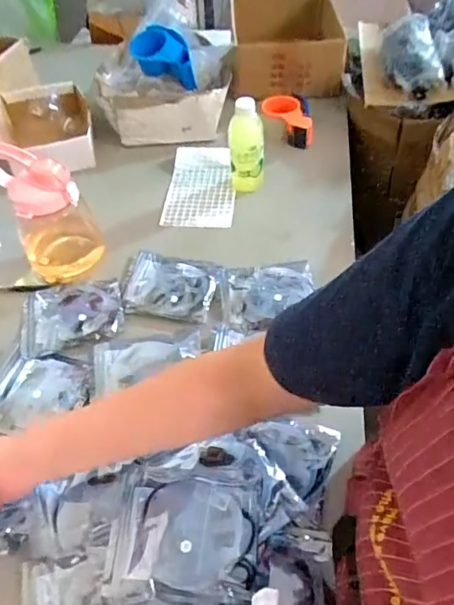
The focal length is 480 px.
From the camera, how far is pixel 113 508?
509mm

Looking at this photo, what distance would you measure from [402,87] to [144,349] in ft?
2.350

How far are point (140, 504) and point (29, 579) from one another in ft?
0.433

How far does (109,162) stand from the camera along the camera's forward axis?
0.996 m

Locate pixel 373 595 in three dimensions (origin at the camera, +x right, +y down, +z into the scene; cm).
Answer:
(10.3, 20.5, 33.9)

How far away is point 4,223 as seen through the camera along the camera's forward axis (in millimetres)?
963

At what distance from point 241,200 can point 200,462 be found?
506 millimetres

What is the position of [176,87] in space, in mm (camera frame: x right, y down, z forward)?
(-102, -435, 978)

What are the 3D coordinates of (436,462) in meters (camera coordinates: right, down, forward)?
(0.112, 0.086, 0.259)

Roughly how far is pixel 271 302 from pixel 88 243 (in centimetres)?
32.0

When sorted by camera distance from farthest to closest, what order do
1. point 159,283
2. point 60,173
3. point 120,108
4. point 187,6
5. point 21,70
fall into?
point 187,6 > point 21,70 > point 120,108 > point 159,283 > point 60,173

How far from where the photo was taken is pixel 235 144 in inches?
32.66

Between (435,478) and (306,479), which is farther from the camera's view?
(306,479)

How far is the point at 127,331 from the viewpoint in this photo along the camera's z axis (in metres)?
0.694

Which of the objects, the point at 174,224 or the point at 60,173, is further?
the point at 174,224

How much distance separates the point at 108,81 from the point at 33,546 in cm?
88.4

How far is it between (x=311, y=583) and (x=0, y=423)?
408mm

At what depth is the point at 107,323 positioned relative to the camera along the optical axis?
70.0cm

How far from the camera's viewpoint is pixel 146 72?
1068mm

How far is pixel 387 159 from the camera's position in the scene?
1005 millimetres

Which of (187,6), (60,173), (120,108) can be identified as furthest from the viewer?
(187,6)

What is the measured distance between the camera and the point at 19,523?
523mm

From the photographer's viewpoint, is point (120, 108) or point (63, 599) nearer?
point (63, 599)
